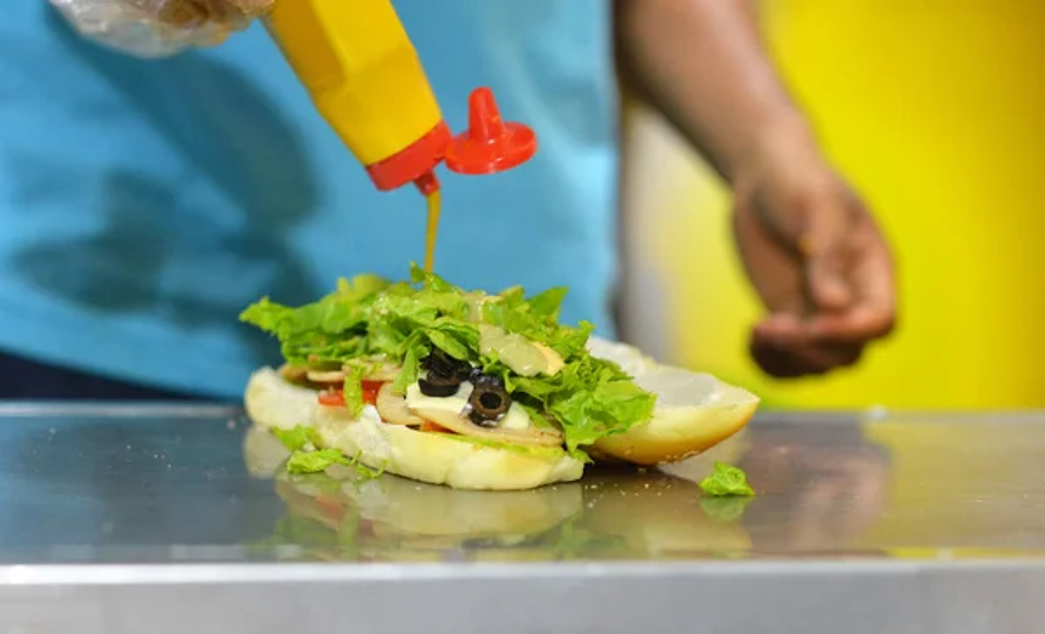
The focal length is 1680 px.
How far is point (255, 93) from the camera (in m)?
1.023
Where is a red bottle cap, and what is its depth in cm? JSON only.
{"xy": [488, 140], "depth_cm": 79.3}
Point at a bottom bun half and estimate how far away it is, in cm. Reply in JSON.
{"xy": [403, 441], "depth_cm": 75.4}
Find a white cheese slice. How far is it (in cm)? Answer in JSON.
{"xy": [462, 403], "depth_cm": 75.5}
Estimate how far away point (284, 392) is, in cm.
87.0
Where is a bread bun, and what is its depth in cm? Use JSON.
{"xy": [507, 471], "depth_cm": 73.8}
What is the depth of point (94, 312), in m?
1.005
